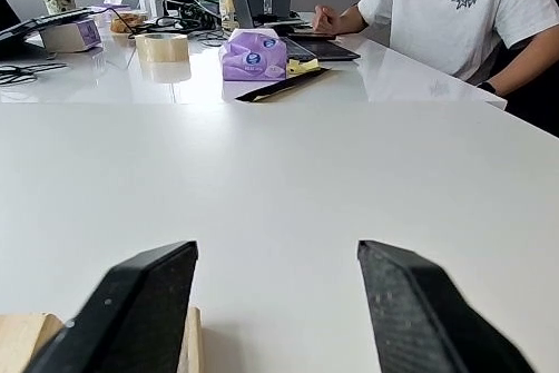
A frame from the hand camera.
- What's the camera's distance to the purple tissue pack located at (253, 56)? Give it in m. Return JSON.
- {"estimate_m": 0.581}
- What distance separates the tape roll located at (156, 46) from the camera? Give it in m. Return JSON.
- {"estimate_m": 0.705}
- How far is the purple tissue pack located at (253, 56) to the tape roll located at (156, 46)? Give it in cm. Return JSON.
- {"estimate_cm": 26.2}
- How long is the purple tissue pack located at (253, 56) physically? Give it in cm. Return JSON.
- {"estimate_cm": 11.5}
